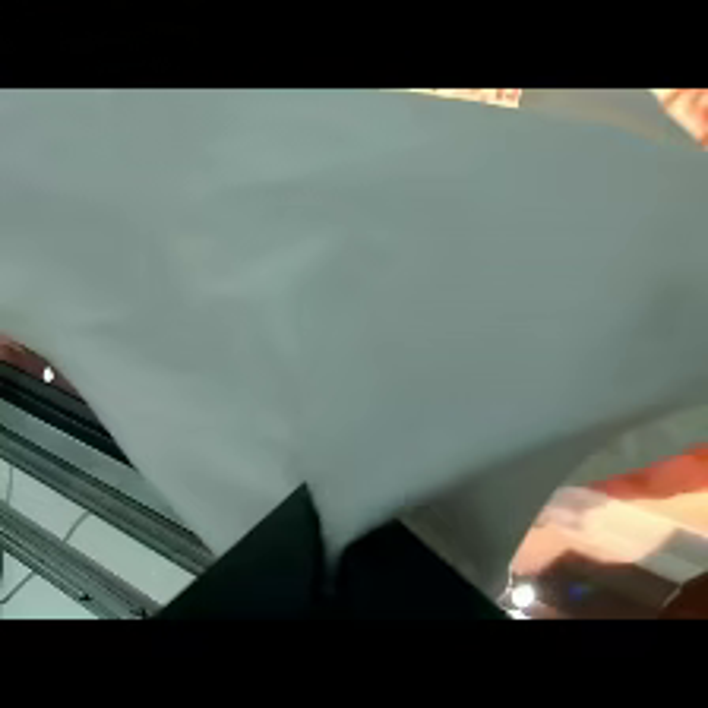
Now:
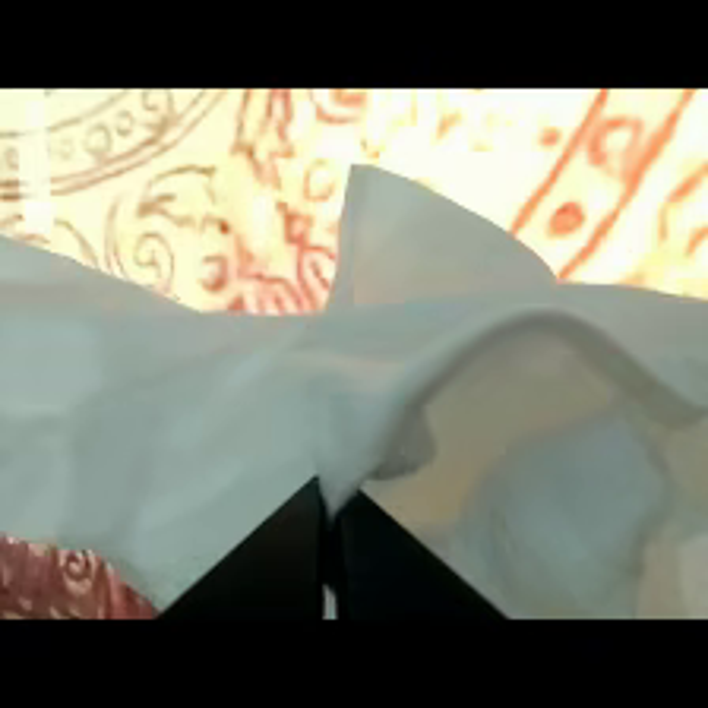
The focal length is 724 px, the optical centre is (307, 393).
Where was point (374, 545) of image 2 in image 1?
on the gripper
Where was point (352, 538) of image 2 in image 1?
on the gripper
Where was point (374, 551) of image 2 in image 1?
on the gripper
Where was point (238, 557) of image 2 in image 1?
on the gripper
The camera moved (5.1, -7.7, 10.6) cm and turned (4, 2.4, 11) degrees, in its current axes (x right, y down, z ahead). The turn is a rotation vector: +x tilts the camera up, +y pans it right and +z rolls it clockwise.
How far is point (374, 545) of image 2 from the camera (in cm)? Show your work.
Same point in image 1: it moves with the camera, so can't triangulate
Depth by eye ~ 12.6 cm
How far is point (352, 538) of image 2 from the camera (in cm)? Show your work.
Same point in image 1: it moves with the camera, so can't triangulate
Depth by eye ~ 13.1 cm
